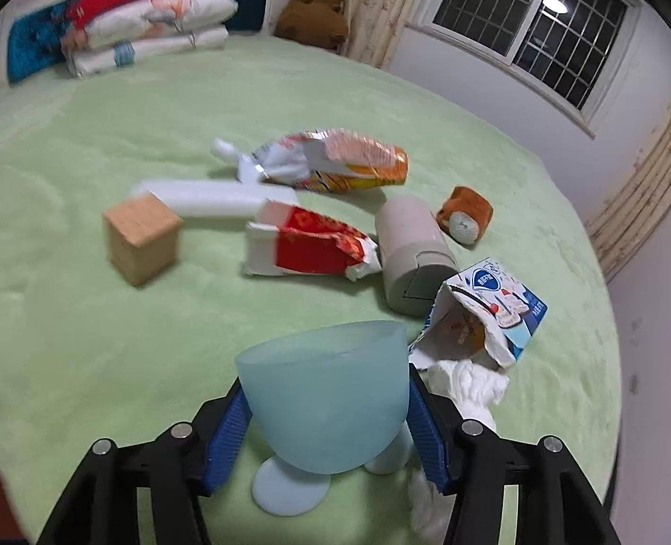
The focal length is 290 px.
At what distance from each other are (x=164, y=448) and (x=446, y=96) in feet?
7.582

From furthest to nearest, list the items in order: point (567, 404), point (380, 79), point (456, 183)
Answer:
point (380, 79), point (456, 183), point (567, 404)

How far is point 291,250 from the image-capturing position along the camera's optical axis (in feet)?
0.524

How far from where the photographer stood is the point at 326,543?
0.079 metres

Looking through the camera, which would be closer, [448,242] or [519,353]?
[519,353]

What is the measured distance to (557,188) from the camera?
2.540ft

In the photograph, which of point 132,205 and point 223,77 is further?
point 223,77

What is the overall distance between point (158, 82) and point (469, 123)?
953mm

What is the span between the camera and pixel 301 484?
0.298ft

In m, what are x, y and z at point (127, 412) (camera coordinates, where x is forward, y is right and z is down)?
(0.092, -0.091, 0.059)

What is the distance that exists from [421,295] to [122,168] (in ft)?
0.900

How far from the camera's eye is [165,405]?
10.1cm

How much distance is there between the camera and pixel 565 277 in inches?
12.15

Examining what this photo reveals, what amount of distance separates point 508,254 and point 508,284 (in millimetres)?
162

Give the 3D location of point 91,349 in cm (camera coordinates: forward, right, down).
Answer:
(10.3, -12.1, 3.5)

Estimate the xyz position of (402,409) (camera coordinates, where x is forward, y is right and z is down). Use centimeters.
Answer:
(9.2, 2.4, 4.7)

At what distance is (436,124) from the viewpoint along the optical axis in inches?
24.83

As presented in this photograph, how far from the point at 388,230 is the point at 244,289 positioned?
99 millimetres

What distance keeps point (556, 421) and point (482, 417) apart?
4.91 inches

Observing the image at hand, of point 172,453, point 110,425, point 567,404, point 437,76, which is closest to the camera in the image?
point 172,453

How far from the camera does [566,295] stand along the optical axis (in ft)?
0.906

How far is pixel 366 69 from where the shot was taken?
112.8 centimetres

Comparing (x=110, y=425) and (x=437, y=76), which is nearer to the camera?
(x=110, y=425)
